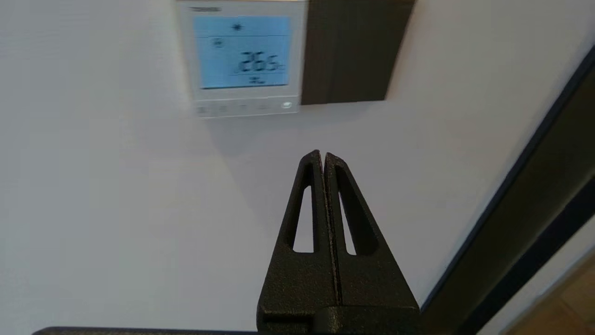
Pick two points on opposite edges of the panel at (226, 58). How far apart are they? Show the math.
True span ≈ 8.3 cm
Edge pixels: (185, 58), (302, 58)
Span in pixels = 302 - 185 = 117 px
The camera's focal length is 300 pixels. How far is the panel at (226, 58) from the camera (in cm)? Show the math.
Depth = focal length · true span / span in pixels = 300 · 8.3 / 117 = 21.3 cm
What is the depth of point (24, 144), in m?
0.23
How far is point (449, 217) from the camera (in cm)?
44.5
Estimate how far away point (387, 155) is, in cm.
33.1
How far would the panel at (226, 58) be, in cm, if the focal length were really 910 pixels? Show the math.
Depth = focal length · true span / span in pixels = 910 · 8.3 / 117 = 64.6 cm
